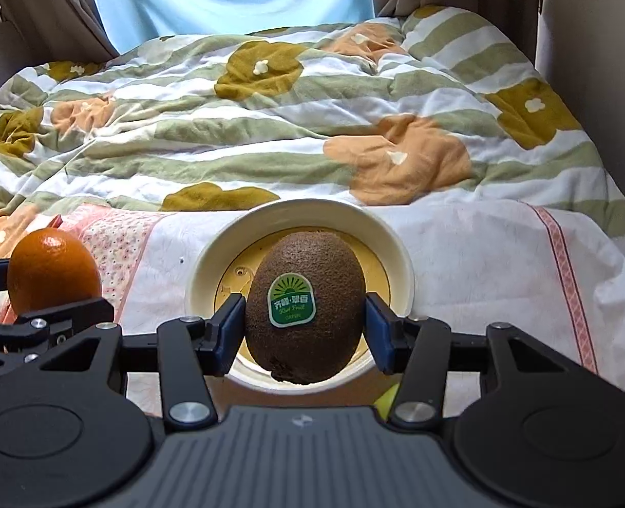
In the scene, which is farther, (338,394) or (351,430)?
(338,394)

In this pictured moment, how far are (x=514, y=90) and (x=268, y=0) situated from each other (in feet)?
3.276

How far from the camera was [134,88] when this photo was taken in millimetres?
1003

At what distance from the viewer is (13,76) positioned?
98.6 cm

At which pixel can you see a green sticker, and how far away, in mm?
(306,305), 126 mm

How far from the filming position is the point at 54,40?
116.3 cm

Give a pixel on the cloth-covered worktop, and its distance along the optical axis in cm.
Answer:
(474, 254), 35.8 cm

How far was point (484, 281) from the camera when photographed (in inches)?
13.35

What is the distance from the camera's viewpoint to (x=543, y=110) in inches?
27.33

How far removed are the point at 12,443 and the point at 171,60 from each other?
4.231 ft

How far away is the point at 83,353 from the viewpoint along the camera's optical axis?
0.080 m

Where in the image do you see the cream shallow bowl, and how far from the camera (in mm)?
[398, 248], 335 mm

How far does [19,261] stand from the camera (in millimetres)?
148

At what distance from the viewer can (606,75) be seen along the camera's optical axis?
728 mm

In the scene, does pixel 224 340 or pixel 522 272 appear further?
pixel 522 272

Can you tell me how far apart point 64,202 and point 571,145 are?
1.149 m

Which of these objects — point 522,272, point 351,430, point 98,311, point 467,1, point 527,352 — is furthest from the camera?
point 467,1

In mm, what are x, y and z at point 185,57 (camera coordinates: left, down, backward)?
(401, -612, -1047)

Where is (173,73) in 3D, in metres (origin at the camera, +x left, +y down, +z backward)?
(0.428, -0.546, -1.027)

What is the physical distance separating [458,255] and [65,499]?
0.372m
